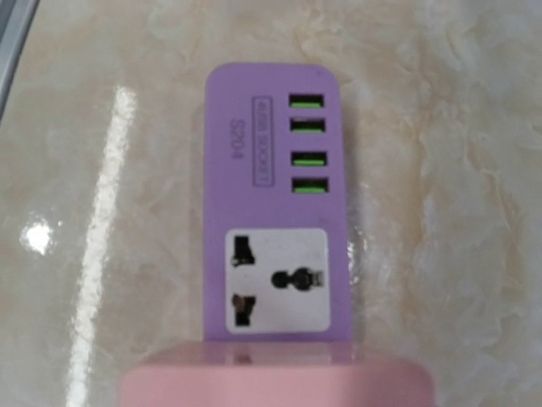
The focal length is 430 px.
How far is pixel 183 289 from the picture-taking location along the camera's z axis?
0.151m

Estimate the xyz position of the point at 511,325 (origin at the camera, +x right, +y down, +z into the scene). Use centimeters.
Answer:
(9.7, 4.8, 15.4)

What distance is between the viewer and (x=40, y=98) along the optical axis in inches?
6.24

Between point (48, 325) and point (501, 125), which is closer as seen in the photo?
point (48, 325)

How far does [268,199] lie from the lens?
131mm

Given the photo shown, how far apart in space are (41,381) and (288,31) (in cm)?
16.6

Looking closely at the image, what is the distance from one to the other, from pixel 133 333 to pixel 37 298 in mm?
39

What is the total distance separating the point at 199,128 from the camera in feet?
0.525

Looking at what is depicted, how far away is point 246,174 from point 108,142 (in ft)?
0.199

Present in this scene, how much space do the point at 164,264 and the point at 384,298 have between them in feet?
0.264

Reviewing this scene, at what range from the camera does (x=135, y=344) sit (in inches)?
5.76

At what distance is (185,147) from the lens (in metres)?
0.158

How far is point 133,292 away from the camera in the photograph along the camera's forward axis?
0.149m

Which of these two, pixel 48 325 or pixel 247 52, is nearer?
pixel 48 325

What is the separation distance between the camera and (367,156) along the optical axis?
6.37 inches

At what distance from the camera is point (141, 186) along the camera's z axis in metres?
0.155

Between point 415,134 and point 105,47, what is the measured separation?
0.129 meters

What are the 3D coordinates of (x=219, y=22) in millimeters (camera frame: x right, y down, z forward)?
(-19, -74, 167)

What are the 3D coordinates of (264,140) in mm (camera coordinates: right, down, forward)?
(-1, -20, 134)

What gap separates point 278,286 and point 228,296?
15 millimetres
